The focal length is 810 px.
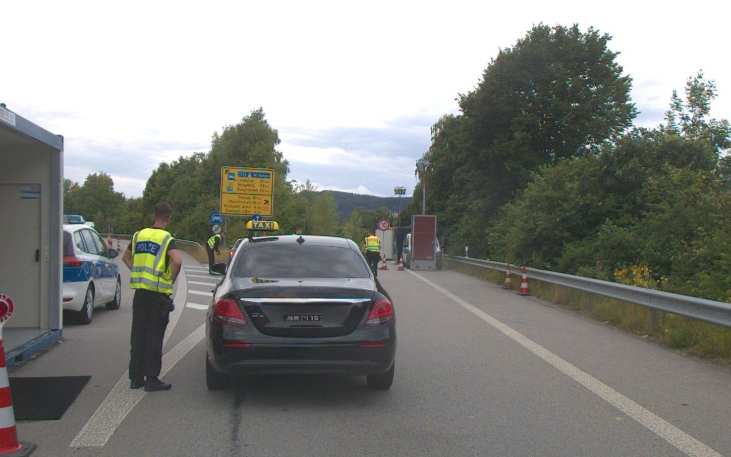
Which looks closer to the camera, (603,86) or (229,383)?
(229,383)

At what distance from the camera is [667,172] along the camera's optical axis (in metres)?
23.9

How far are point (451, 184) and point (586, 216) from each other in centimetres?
3737

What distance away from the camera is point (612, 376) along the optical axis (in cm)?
920

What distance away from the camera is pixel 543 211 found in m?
24.8

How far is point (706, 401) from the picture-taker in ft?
25.7

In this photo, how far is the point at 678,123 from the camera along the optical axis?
30.3 metres

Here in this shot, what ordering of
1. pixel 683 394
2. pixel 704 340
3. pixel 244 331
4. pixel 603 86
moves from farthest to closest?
pixel 603 86 > pixel 704 340 > pixel 683 394 > pixel 244 331

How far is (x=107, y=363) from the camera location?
9431 millimetres

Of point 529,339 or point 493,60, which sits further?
point 493,60

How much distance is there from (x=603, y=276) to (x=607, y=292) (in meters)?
1.67

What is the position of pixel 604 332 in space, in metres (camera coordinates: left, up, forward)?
(-4.00, -1.65, 13.74)

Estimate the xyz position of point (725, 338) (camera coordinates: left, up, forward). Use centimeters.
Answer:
(-489, -142, 1121)

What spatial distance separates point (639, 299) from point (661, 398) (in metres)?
6.51

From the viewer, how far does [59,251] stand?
11.4 metres

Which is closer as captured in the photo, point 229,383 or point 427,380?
point 229,383

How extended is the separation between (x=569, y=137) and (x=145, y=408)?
118 feet

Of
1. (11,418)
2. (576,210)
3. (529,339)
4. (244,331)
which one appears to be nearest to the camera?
(11,418)

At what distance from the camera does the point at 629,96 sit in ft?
137

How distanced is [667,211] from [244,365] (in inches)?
632

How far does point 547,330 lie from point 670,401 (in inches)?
237

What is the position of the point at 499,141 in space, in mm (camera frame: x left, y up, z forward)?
(-6792, 4222, 41611)

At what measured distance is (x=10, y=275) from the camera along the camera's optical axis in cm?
1153
